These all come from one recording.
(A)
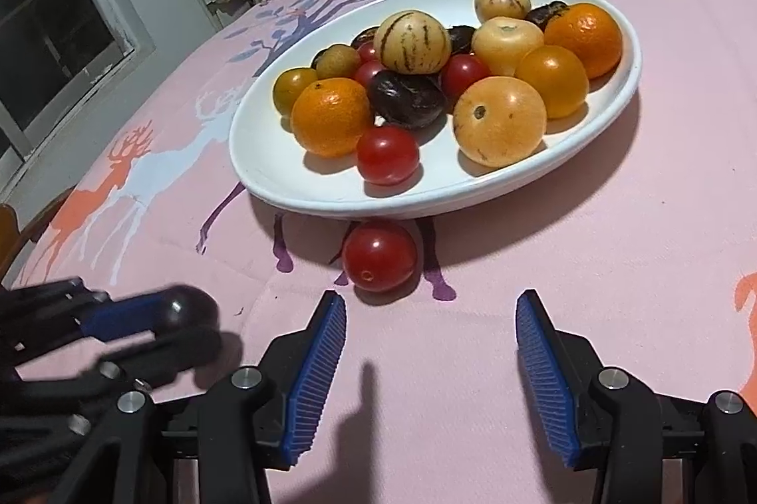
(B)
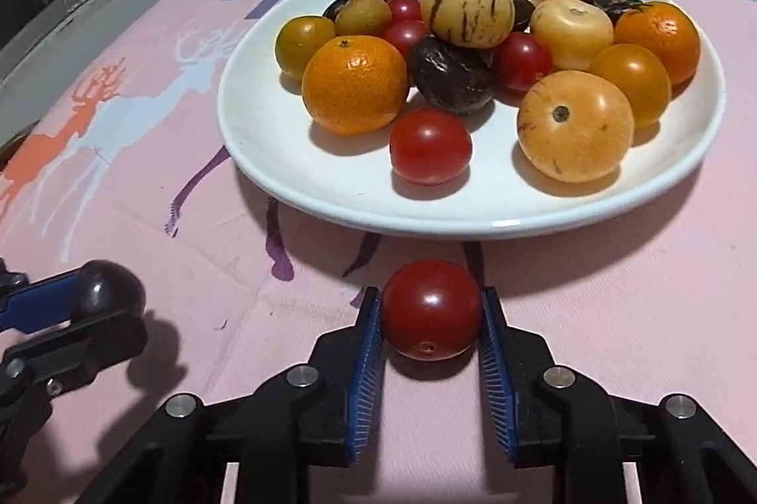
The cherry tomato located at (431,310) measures 3 cm across.
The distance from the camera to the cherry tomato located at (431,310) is 10 cm.
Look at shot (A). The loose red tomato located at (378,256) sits 15 cm from the camera.
